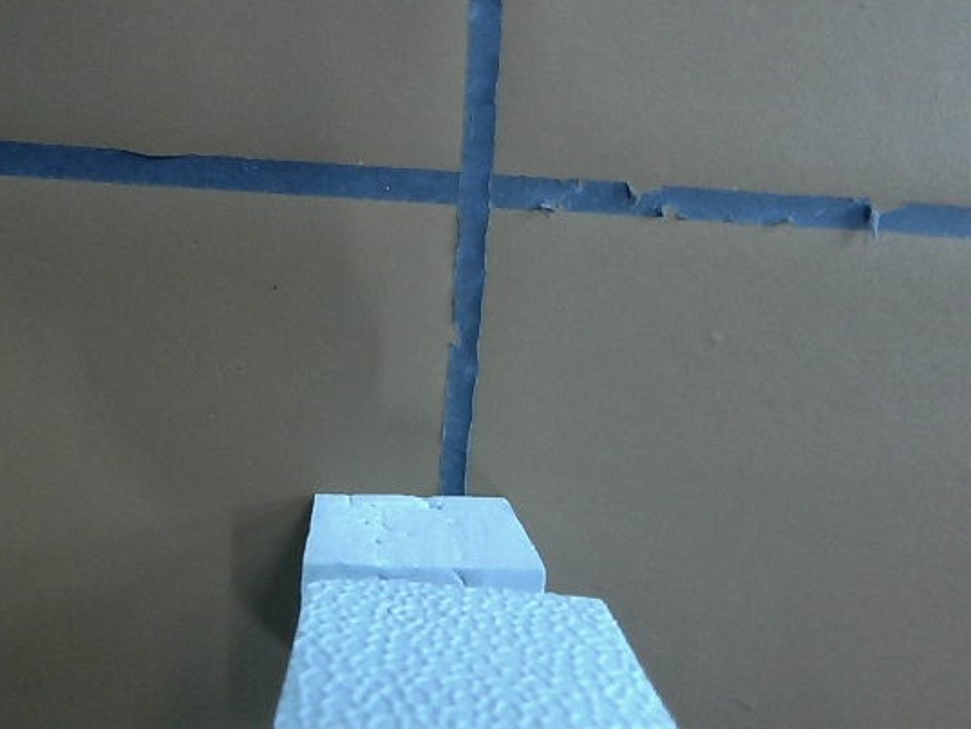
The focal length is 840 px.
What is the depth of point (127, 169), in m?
0.245
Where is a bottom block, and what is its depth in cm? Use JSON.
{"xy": [431, 691], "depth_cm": 13.4}
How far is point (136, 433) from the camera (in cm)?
25.6
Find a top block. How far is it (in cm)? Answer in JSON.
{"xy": [442, 539], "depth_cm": 22.6}
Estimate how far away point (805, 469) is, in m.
0.273
